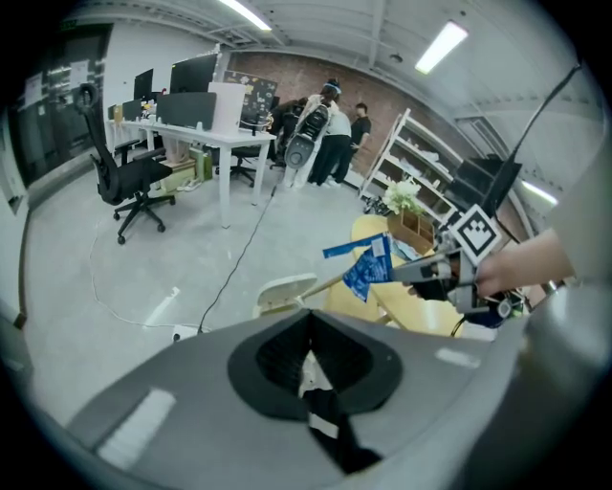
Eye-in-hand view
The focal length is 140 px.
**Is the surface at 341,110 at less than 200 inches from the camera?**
Yes.

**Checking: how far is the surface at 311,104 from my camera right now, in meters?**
1.385 meters.

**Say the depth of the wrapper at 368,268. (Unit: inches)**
9.6 inches.

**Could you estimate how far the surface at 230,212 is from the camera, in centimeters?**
134.4 centimeters.

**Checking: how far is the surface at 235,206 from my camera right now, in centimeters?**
144.3 centimeters.

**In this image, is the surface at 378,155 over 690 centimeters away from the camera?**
No.

